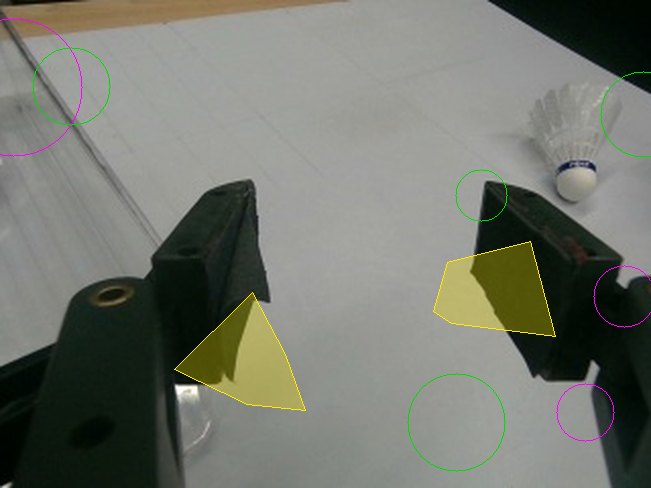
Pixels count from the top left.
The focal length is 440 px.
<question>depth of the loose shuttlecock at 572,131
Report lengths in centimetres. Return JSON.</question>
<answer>{"estimate_cm": 30}</answer>
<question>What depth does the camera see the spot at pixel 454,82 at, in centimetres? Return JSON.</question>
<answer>{"estimate_cm": 40}</answer>
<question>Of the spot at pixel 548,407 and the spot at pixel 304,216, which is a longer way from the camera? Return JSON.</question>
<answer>{"estimate": "spot at pixel 304,216"}</answer>
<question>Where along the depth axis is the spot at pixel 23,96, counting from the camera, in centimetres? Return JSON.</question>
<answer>{"estimate_cm": 29}</answer>
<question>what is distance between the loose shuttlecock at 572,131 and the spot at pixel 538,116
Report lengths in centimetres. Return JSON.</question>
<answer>{"estimate_cm": 3}</answer>
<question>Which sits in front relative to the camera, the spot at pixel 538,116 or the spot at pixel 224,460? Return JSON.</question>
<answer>{"estimate": "spot at pixel 224,460"}</answer>
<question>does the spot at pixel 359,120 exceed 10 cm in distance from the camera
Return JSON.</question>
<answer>{"estimate": true}</answer>
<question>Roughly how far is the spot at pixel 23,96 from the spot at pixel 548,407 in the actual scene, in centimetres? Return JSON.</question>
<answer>{"estimate_cm": 35}</answer>
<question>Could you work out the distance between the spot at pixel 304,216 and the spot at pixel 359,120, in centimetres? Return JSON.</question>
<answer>{"estimate_cm": 11}</answer>
